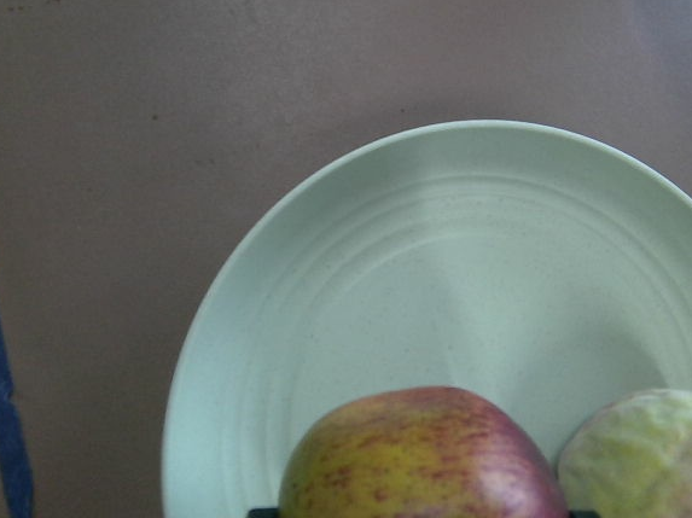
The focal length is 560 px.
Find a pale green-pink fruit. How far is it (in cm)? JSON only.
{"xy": [661, 459], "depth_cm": 16.6}
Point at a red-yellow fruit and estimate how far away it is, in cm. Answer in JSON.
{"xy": [419, 459], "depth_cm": 13.5}
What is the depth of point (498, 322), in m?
0.22
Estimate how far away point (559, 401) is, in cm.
22.0
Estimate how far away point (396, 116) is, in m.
0.23
